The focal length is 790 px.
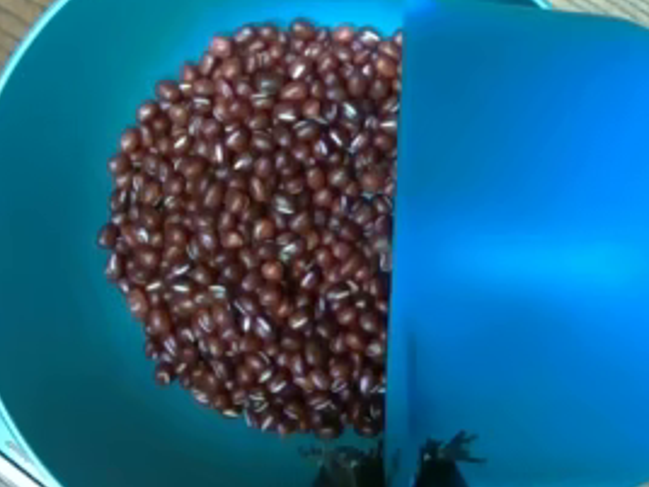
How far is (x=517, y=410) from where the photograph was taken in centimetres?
10.6

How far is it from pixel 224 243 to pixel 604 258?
0.145m

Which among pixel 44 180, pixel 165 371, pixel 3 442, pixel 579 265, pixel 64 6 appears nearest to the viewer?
pixel 579 265

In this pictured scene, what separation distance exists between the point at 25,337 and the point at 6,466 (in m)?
0.110

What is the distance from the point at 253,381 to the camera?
0.774 ft

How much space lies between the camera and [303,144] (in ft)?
0.760

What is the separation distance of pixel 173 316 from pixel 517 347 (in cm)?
15.2

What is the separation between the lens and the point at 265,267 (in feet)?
0.763

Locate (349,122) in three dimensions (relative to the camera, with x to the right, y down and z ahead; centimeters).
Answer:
(0.8, -3.6, 23.2)

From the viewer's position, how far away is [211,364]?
239 mm

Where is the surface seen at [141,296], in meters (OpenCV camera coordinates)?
(-0.053, 0.015, 0.240)

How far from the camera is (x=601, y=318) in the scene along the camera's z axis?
105 mm

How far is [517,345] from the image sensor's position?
10.5cm

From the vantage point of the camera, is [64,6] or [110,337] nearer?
[64,6]

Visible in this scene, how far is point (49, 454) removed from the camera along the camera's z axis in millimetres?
205

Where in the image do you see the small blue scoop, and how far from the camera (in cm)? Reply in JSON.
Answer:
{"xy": [563, 255], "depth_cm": 10.4}

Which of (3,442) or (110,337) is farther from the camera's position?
(3,442)

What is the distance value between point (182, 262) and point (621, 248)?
155 millimetres
